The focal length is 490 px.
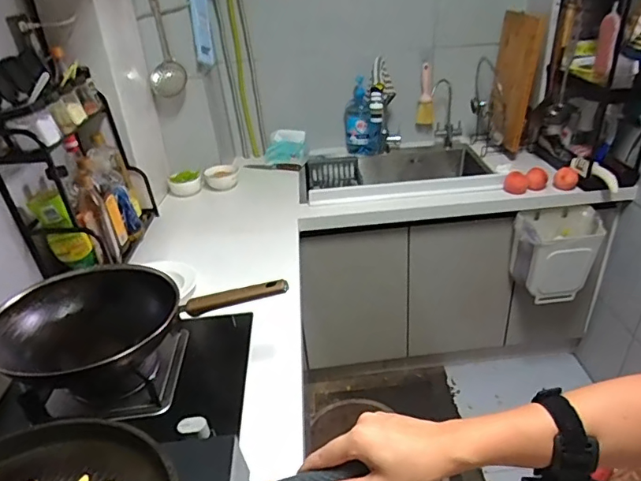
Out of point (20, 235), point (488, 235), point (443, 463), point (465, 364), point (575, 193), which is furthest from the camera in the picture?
point (465, 364)

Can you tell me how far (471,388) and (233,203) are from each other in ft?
3.597

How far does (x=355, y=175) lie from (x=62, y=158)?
959 millimetres

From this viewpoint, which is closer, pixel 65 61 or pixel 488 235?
pixel 65 61

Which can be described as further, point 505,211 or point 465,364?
point 465,364

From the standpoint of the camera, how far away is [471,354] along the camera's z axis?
1.768 m

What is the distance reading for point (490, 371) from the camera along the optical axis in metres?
1.793

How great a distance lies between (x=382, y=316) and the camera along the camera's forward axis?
1.779 m

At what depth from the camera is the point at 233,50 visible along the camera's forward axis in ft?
5.631

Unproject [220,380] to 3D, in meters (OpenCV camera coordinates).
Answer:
(-0.191, 0.272, 0.939)

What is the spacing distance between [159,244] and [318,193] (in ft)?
1.580

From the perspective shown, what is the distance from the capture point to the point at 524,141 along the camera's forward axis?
1698 mm

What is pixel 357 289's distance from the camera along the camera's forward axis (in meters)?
1.711

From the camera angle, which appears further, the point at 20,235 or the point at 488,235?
the point at 488,235

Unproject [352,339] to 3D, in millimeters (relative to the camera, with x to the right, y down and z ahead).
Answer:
(124, 375, 1808)

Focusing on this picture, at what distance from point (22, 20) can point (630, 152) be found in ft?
5.286

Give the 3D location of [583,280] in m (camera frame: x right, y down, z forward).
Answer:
(0.821, 0.124, 1.453)

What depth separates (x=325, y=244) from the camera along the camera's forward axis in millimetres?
1563

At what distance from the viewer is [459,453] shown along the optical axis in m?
0.380

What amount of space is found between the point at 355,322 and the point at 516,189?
2.381ft

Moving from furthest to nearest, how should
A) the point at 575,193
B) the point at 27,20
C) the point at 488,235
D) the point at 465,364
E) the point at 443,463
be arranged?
1. the point at 465,364
2. the point at 488,235
3. the point at 575,193
4. the point at 27,20
5. the point at 443,463

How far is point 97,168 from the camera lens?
1272mm

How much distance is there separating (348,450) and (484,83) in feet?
4.903
